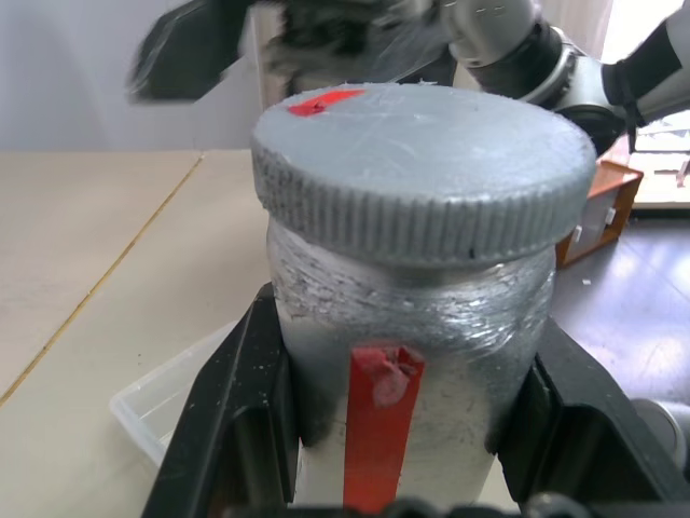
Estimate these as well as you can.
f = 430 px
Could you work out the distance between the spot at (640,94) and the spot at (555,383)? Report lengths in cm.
31.9 centimeters
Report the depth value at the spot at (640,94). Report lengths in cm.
29.2 centimeters
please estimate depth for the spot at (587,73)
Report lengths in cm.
29.4 centimeters
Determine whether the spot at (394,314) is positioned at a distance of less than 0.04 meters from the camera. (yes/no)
No
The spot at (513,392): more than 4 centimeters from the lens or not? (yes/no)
Yes
